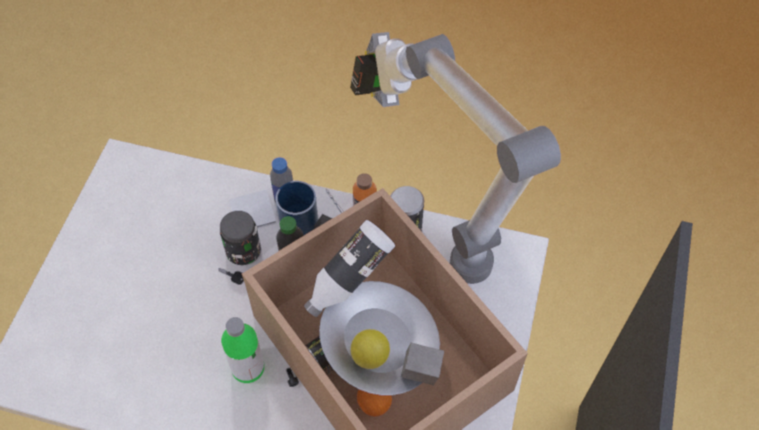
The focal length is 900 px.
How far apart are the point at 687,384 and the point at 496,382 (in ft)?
4.04

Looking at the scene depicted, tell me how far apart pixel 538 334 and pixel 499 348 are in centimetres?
108.3

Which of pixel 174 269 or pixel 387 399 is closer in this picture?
pixel 387 399

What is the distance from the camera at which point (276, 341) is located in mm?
1620

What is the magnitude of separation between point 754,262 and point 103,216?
191.0 cm

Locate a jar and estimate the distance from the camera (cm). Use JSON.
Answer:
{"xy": [240, 237], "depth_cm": 166.3}

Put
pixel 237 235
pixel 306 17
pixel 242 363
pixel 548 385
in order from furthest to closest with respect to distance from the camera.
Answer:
pixel 306 17
pixel 548 385
pixel 237 235
pixel 242 363

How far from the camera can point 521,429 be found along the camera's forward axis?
2.43 metres

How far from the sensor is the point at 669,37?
3180mm

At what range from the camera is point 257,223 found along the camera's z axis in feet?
5.88

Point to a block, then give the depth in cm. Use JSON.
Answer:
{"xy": [422, 364], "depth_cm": 149.0}

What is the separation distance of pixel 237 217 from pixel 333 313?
281 mm

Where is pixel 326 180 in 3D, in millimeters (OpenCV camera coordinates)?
(-169, -109, 2853)

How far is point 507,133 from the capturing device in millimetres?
1322

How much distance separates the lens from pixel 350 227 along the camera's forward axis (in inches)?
64.69

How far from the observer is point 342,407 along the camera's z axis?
1421 mm

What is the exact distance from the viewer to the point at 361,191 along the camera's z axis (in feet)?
5.68

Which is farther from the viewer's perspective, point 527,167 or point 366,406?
point 366,406

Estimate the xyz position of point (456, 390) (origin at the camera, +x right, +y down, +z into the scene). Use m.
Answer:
(0.139, 0.313, 1.612)
